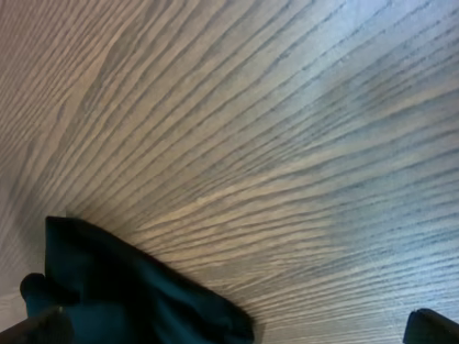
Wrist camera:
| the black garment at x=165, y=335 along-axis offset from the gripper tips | 7.3 in |
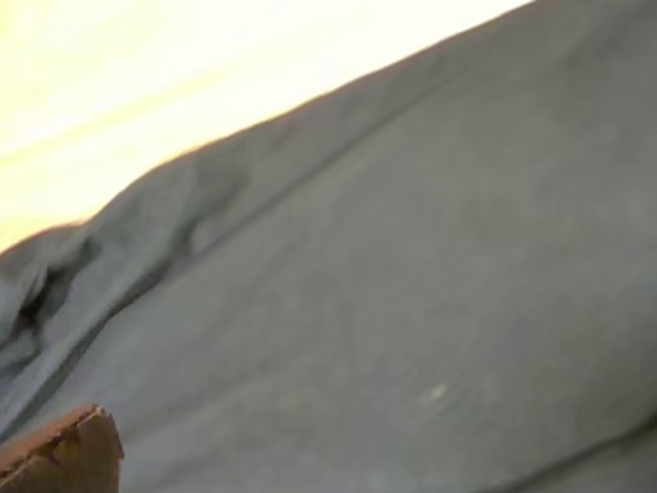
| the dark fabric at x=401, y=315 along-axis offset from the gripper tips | 6.3 in |
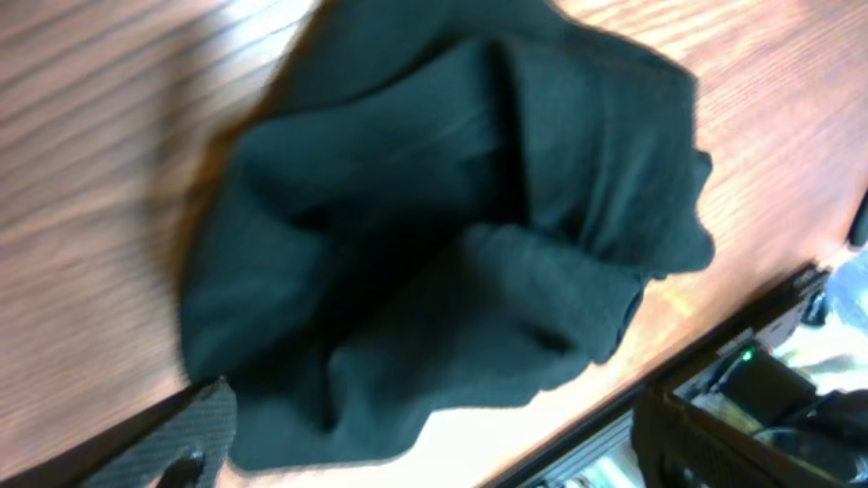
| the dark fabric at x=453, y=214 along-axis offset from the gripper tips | 4.4 in |
